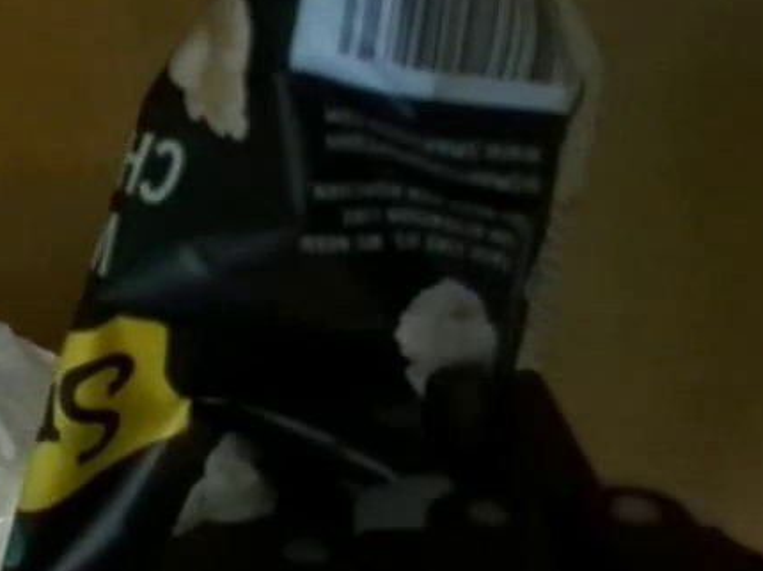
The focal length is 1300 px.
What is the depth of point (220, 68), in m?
0.14
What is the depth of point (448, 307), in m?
0.14
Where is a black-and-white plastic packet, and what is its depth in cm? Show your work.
Pixel: (316, 252)
Opposite edges: (134, 134), (536, 264)
Size in pixels = sqrt((536 - 134)^2 + (264 - 134)^2) = 422 px
Actual size: about 4.7 cm
Distance = focal length * actual size / size in pixels = 1300 * 4.7 / 422 = 14.5 cm
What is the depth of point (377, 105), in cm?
13.8
